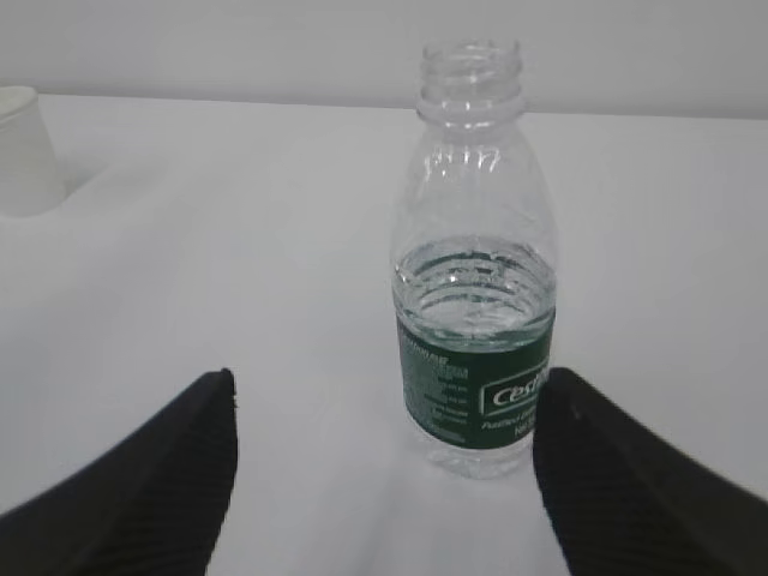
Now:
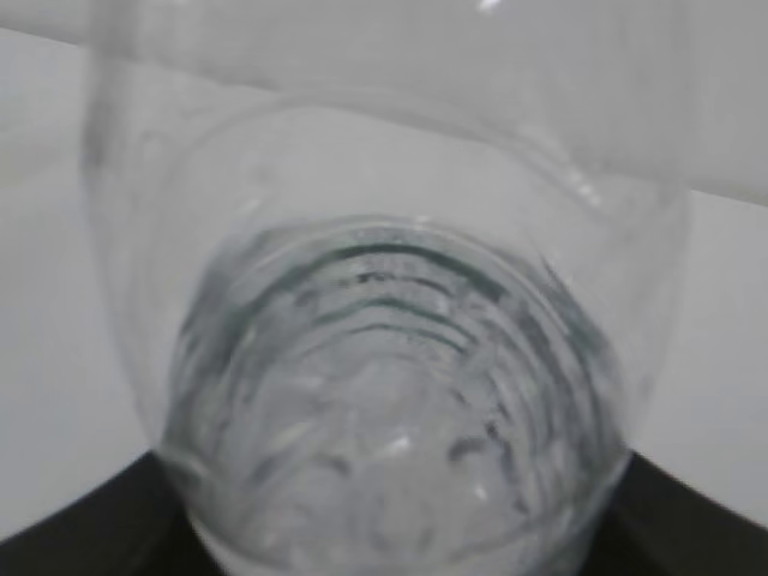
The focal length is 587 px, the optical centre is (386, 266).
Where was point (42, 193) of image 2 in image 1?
[154, 203]
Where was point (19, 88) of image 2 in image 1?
[108, 132]
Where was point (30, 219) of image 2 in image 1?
[152, 221]
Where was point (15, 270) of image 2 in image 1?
[154, 255]
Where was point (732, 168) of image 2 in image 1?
[700, 90]
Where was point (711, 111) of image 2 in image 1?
[672, 45]
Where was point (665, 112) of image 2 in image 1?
[633, 53]
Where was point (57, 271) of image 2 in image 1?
[184, 251]
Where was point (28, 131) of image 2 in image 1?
[127, 162]
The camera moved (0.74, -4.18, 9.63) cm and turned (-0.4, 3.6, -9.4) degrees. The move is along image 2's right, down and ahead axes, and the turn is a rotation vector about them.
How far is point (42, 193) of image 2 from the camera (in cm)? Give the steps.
In image 1: (154, 203)
Lens distortion: small
Without the rotation = (154, 203) rotated by (0.4, -3.6, 9.4) degrees = (124, 156)
Disparity in x = 124 − 42 = 82 px
Pixels from centre = 124 − 386 = -262 px
Depth = (focal length × move right − pixels from centre × move ahead) / disparity = (587 × 0.74 − (-262) × 9.63) / 82 = (434.38 − (-2523.06)) / 82 = 2957.44 / 82 = 36.1 cm
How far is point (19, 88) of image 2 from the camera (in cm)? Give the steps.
In image 1: (108, 132)
Lens distortion: small
Without the rotation = (108, 132) rotated by (0.4, -3.6, 9.4) degrees = (88, 75)
Disparity in x = 88 − 19 = 69 px
Pixels from centre = 88 − 386 = -298 px
Depth = (focal length × move right − pixels from centre × move ahead) / disparity = (587 × 0.74 − (-298) × 9.63) / 69 = (434.38 − (-2869.74)) / 69 = 3304.12 / 69 = 47.9 cm
